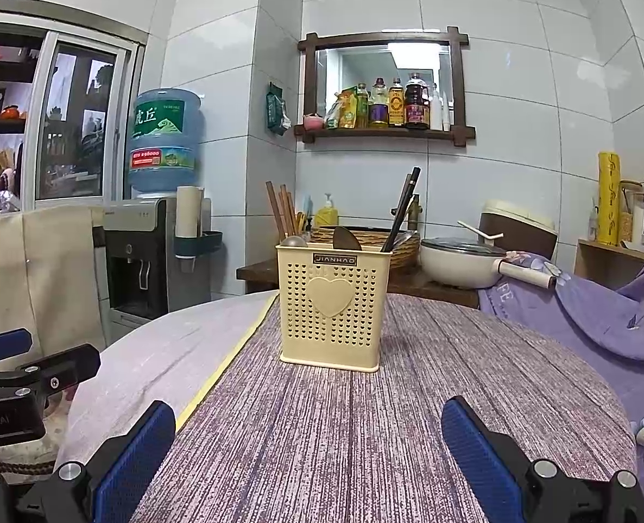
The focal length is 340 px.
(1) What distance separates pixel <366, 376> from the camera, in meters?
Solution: Pixel <366, 376> sits about 0.400 meters away.
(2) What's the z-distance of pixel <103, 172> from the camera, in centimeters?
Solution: I'd estimate 109.0 centimeters.
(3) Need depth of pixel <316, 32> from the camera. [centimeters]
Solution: Close to 138.4 centimeters.
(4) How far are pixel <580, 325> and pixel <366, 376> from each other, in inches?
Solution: Looks like 24.9 inches.
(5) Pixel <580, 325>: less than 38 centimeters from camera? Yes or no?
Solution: no
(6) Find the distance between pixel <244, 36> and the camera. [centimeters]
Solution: 108.0 centimeters, roughly.
